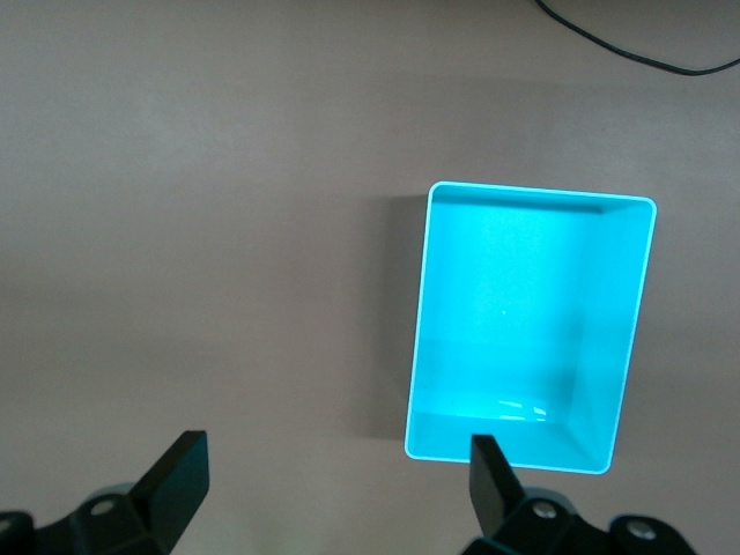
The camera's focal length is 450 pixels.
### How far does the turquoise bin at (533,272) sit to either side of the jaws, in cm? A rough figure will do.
right 21 cm

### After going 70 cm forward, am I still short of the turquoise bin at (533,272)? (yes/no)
no

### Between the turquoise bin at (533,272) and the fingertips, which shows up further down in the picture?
the fingertips

